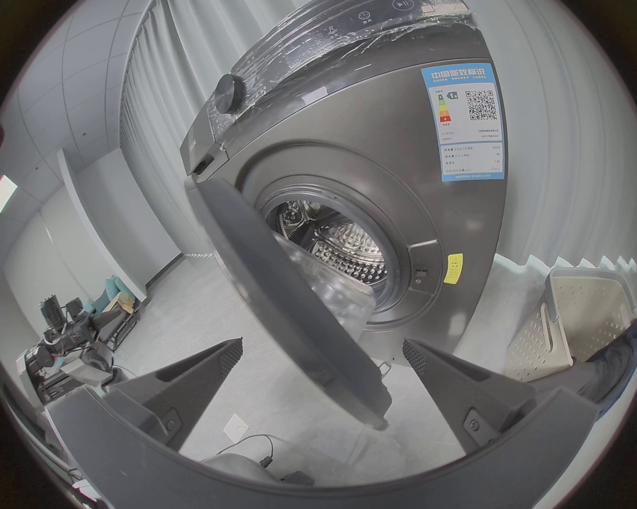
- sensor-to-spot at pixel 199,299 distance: 1413 mm.
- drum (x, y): 339,241
